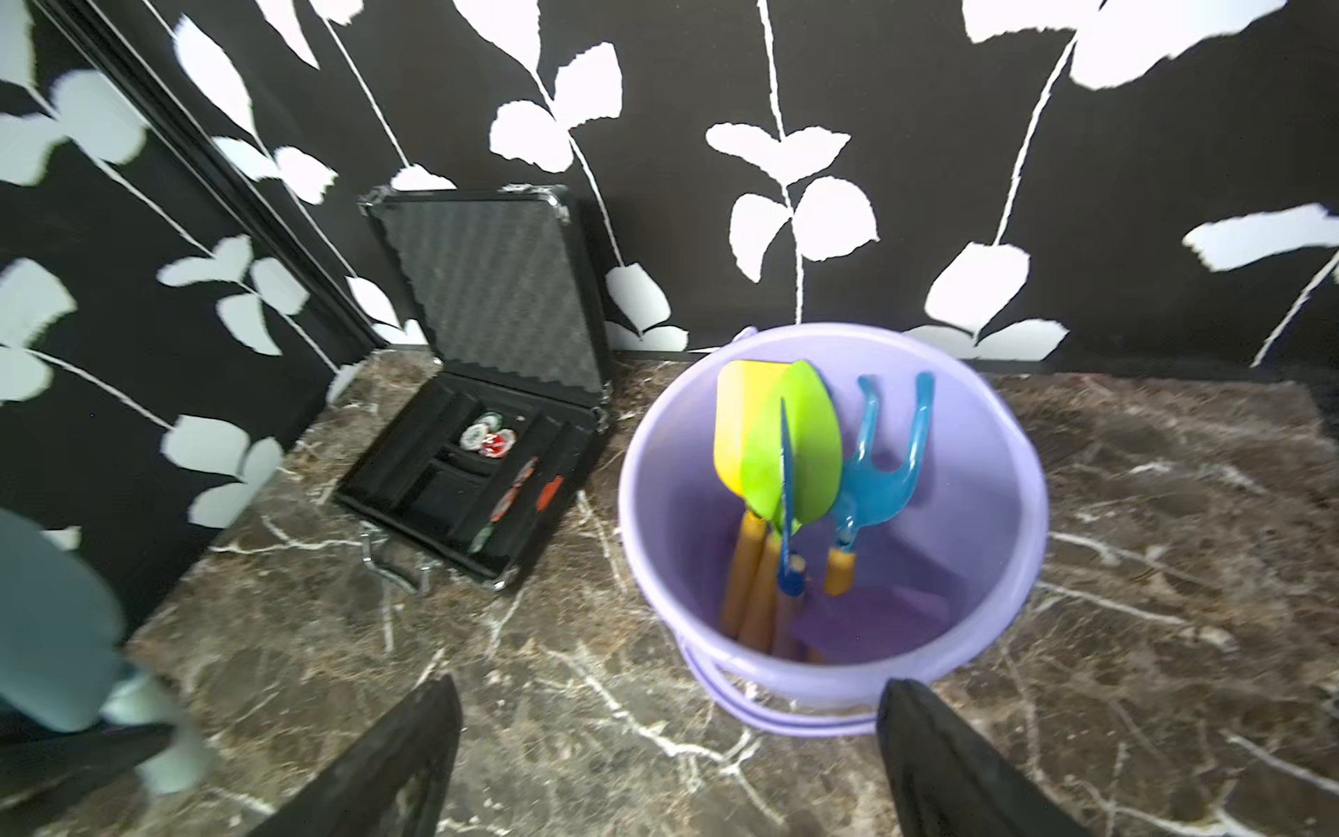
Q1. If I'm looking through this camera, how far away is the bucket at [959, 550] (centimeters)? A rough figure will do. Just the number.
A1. 28

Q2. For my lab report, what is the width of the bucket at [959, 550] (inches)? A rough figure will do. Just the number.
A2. 8

